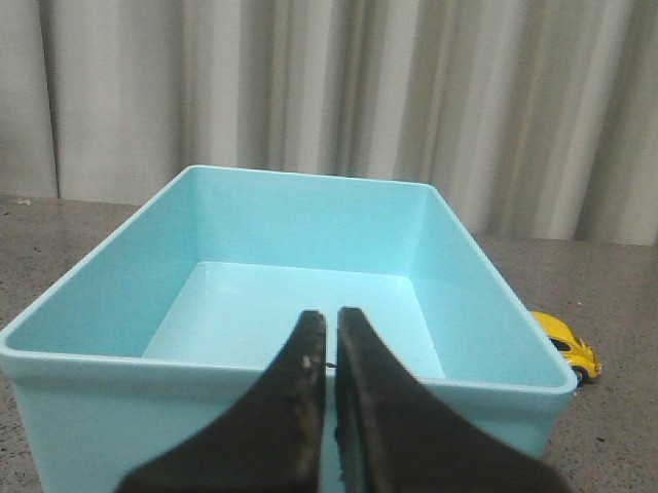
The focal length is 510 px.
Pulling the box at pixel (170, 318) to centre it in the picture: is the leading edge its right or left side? Right
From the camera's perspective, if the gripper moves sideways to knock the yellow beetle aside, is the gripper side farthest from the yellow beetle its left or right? Left
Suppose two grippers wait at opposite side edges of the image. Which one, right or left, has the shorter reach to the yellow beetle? Right
